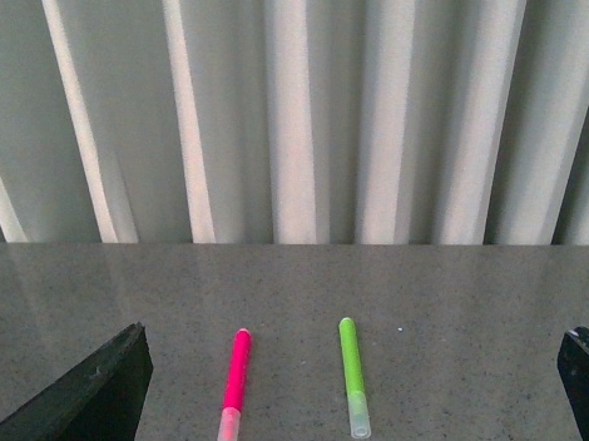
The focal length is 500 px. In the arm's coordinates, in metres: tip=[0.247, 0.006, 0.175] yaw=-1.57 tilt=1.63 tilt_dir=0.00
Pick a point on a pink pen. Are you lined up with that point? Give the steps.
Pink pen: at (242, 348)
Where the gripper would land, going straight down: below the image
Offset right in the image ≈ -0.075 m
Offset up in the image ≈ 0.293 m
Image right, in the arm's axes = (cos(yaw), sin(yaw)) = (cos(-1.57), sin(-1.57)) = (0.001, -1.000)
Image up, in the arm's axes = (-sin(yaw), cos(yaw)) = (1.000, 0.001)
Move = offset right × image right + offset up × image up = -0.075 × (0.001, -1.000) + 0.293 × (1.000, 0.001) = (0.293, 0.075) m
Goal = tip + move = (0.247, 0.006) + (0.293, 0.075) = (0.540, 0.081) m
Length of the move = √(0.293² + 0.075²) = 0.302 m
Lined up (within 0.02 m)? 0.302 ≥ 0.02, so no
